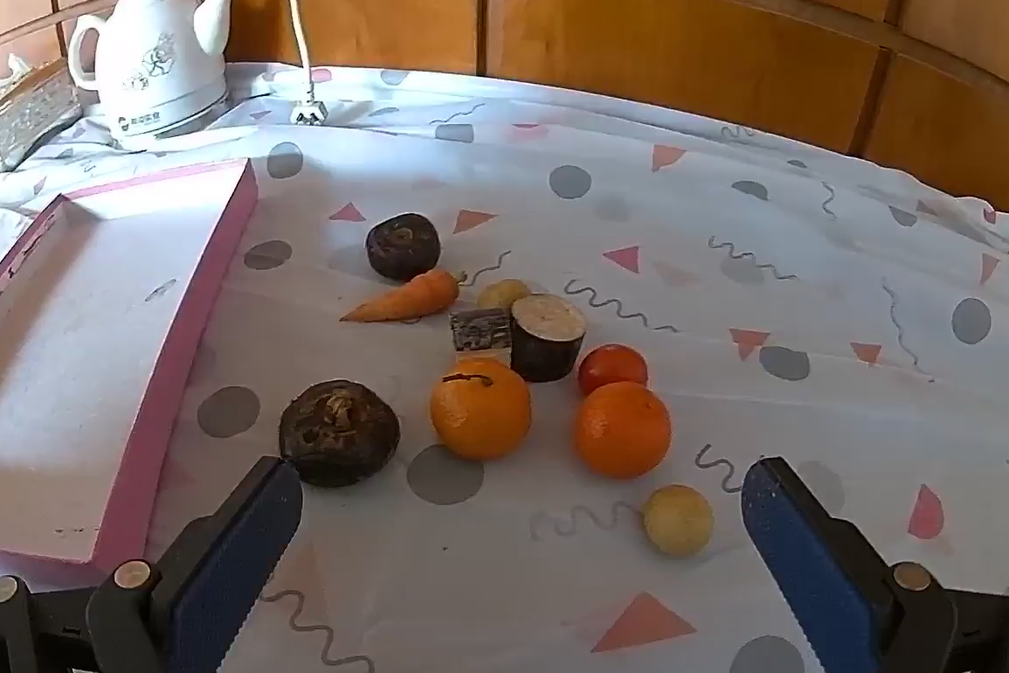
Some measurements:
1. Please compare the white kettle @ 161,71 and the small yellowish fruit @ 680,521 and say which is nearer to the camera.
The small yellowish fruit
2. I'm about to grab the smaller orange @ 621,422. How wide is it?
3.7 centimetres
